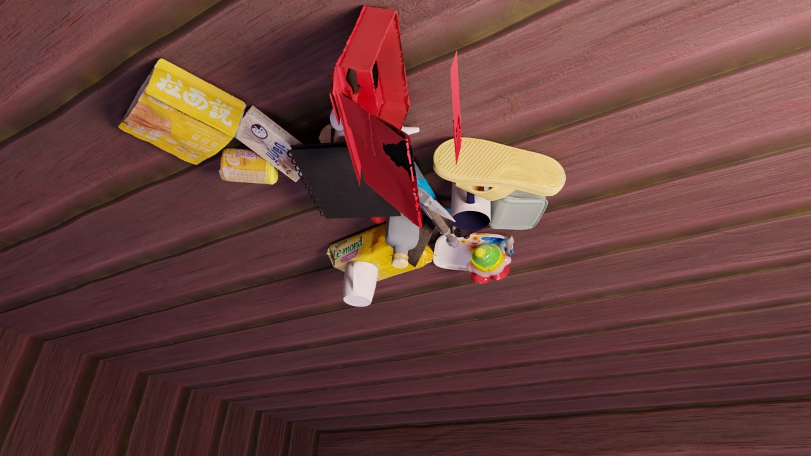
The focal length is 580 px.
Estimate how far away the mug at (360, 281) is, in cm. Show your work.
Opposite edges: (360, 261), (360, 307)
Real size ≈ 11.1 cm
Apparent size = 307 − 261 = 46 px
Depth = focal length × real size ÷ apparent size = 580 × 11.1 ÷ 46 = 140.0 cm
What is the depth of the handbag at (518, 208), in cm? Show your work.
Opposite edges: (491, 205), (547, 205)
Real size ≈ 11.7 cm
Apparent size = 547 − 491 = 56 px
Depth = focal length × real size ÷ apparent size = 580 × 11.7 ÷ 56 = 121.2 cm
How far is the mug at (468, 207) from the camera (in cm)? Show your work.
Opposite edges: (453, 184), (487, 226)
Real size ≈ 10.9 cm
Apparent size = √((487 − 453)² + (226 − 184)²) = 54 px
Depth = focal length × real size ÷ apparent size = 580 × 10.9 ÷ 54 = 117.1 cm
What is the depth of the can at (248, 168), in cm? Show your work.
Opposite edges: (219, 167), (278, 171)
Real size ≈ 11.6 cm
Apparent size = √((278 − 219)² + (171 − 167)²) = 59 px
Depth = focal length × real size ÷ apparent size = 580 × 11.6 ÷ 59 = 114.0 cm
